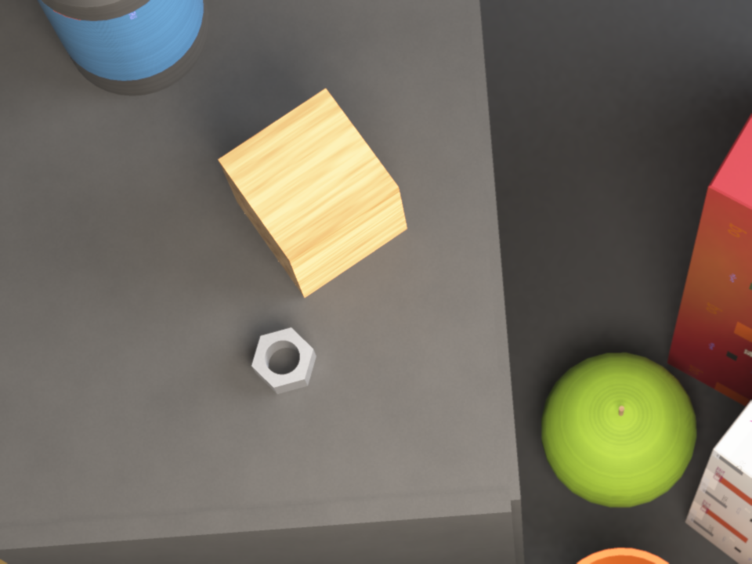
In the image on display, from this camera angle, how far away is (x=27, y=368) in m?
0.715

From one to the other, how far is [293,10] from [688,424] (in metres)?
0.333

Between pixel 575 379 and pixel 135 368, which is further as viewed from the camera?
pixel 575 379

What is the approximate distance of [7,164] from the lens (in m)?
0.738

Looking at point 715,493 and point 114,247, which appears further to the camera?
point 715,493

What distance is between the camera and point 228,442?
27.60 inches

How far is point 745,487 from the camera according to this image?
857mm

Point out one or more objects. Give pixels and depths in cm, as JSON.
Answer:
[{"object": "cube", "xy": [315, 192], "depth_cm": 67.8}]

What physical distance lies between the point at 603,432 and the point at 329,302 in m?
0.279

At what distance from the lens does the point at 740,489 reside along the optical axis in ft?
2.837

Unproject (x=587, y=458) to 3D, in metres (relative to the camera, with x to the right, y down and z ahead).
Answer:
(0.101, 0.084, 0.957)

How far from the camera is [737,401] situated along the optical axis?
1.021 meters

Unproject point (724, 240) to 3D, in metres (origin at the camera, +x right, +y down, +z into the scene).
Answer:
(0.142, -0.017, 0.817)

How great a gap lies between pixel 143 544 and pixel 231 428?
0.051 m

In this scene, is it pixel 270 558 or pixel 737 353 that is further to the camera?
pixel 737 353

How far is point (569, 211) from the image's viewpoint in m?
1.059

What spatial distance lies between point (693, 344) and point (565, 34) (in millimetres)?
208

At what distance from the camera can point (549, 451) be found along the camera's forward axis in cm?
97.7
